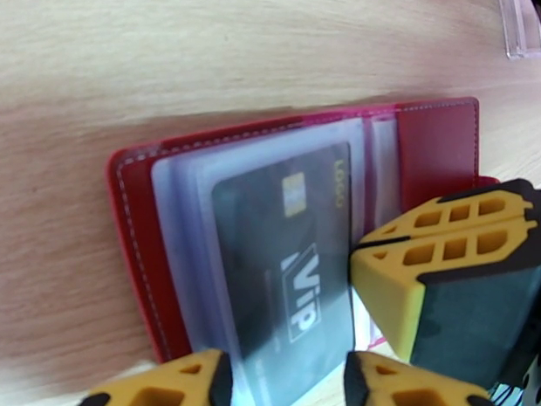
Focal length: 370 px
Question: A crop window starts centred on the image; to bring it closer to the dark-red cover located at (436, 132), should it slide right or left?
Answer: Right

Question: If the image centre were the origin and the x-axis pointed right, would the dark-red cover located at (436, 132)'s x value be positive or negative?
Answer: Positive

